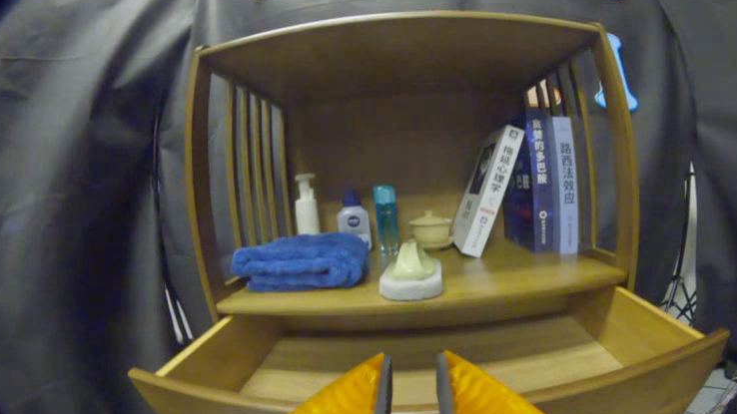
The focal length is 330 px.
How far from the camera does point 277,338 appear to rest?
1.579 ft

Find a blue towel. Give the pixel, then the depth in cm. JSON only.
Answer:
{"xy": [299, 262], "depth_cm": 41.5}

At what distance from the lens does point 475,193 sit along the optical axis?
564 millimetres

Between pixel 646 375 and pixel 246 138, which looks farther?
pixel 246 138

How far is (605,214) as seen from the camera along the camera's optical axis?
0.694m

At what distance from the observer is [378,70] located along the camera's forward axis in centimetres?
51.6

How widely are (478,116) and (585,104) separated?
28.2 centimetres

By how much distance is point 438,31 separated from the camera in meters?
0.370

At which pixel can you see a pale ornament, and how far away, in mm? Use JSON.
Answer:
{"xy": [411, 271], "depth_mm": 358}

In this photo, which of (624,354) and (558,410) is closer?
(558,410)

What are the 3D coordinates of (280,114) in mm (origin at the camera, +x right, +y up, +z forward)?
(-201, 237, 686)

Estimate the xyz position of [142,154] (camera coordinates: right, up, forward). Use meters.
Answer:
(-0.583, 0.166, 0.677)

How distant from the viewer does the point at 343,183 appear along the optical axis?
71.2 centimetres

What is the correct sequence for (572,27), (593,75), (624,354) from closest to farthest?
(624,354) < (572,27) < (593,75)

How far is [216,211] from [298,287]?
478 millimetres

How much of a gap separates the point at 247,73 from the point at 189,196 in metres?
0.247

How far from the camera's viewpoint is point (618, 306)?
11.89 inches

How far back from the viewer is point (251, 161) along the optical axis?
1.849 feet

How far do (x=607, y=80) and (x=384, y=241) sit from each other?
0.496 meters
